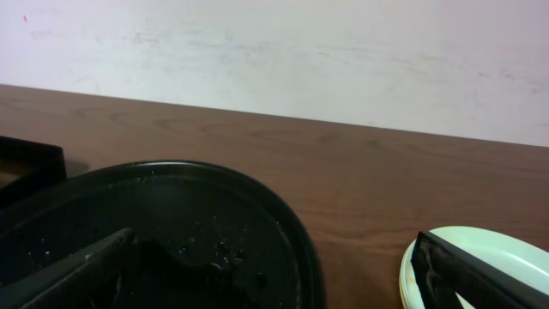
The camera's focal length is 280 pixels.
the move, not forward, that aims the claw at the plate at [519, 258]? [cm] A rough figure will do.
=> 25 cm to the right and 14 cm down
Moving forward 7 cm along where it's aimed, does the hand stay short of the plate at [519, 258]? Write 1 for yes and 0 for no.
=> 1
